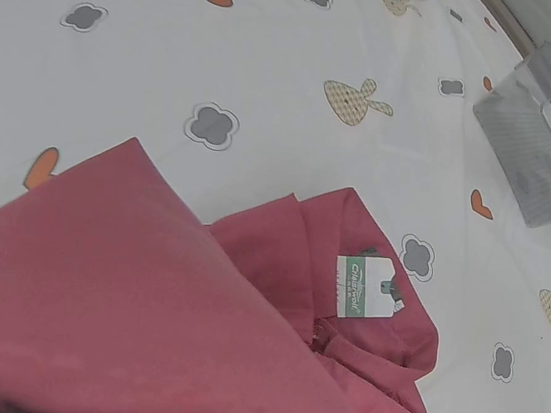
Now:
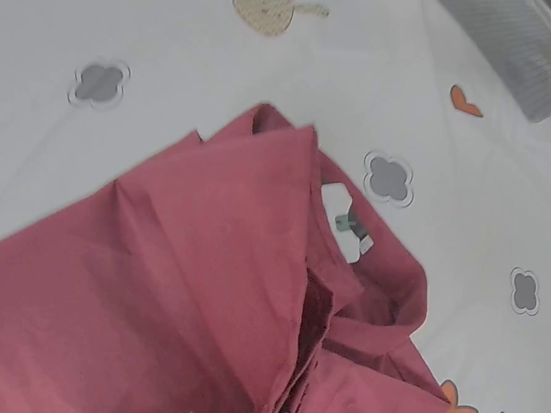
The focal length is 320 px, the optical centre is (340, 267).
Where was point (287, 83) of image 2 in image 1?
[356, 168]
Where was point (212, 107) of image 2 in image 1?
[300, 174]
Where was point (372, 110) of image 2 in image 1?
[413, 202]
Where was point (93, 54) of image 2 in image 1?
[208, 97]
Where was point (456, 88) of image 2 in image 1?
[476, 192]
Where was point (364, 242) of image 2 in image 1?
[397, 304]
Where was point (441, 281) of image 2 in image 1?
[445, 343]
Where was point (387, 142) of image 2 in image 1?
[420, 229]
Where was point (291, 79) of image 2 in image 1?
[360, 165]
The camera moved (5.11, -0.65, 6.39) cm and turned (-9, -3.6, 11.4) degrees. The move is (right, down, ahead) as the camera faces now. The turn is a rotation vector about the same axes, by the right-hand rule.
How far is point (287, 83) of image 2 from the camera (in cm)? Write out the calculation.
Same point in image 1: (356, 168)
Lens distortion: too large to triangulate
Depth by eye ≈ 22.5 cm
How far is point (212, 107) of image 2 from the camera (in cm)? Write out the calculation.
Same point in image 1: (300, 174)
Lens distortion: too large to triangulate
Depth by eye ≈ 20.2 cm
